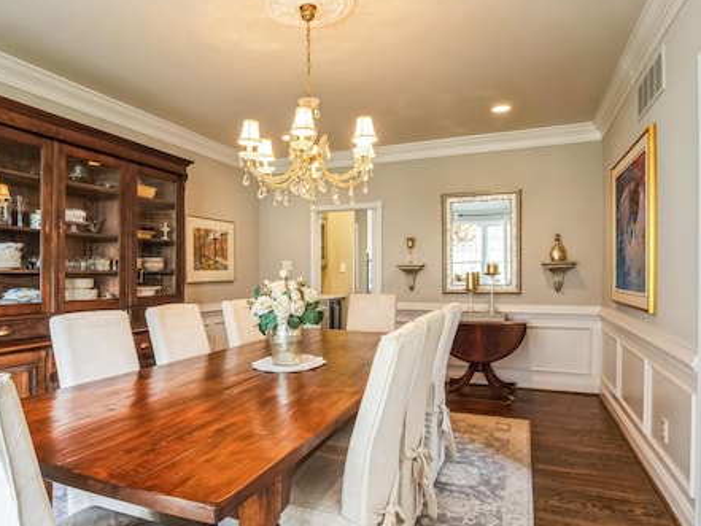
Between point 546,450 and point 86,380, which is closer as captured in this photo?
point 86,380

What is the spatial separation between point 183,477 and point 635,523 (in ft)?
7.46

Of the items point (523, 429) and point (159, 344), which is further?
point (523, 429)

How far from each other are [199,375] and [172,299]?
194 centimetres

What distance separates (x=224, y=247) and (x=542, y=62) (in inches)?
135

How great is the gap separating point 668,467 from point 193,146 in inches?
176

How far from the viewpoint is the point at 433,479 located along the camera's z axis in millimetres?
2606

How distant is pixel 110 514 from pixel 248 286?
4.40 meters

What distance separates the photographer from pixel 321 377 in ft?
7.18

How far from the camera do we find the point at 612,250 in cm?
418

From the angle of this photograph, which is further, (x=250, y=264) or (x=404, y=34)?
(x=250, y=264)

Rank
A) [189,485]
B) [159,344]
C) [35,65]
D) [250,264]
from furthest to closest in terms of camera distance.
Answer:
1. [250,264]
2. [35,65]
3. [159,344]
4. [189,485]

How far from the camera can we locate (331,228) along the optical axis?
708 centimetres

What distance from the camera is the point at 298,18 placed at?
2.59 meters

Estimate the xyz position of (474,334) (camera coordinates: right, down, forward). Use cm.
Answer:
(110, 65, 461)

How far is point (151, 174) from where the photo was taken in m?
3.73

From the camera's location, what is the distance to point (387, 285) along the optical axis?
5.55 meters

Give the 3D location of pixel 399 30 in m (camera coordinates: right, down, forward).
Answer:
(0.26, -1.31, 2.83)

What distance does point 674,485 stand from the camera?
2585mm

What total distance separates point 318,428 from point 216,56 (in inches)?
98.6

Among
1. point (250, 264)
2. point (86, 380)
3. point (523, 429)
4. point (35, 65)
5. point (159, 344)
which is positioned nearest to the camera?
point (86, 380)

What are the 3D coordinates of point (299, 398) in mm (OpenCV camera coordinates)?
(-198, 510, 1838)

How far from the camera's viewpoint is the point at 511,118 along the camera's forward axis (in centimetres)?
455
